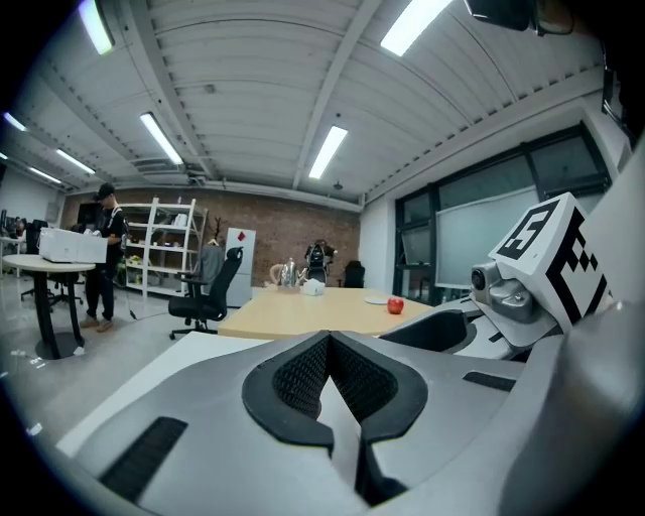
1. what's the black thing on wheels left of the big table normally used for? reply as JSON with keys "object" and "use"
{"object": "office chair", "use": "sitting at a desk or table"}
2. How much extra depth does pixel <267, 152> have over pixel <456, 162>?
0.67 metres.
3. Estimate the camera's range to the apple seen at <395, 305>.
0.66 metres.
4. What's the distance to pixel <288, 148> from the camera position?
2.24 metres.
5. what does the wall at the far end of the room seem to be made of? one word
Brick
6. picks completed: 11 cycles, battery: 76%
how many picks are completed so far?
11 cycles
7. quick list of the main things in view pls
Gripper, tables, red fruit, metallic pot, office chair, shelves, person, windows
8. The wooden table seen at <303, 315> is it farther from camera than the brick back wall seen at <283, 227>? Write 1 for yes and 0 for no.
0
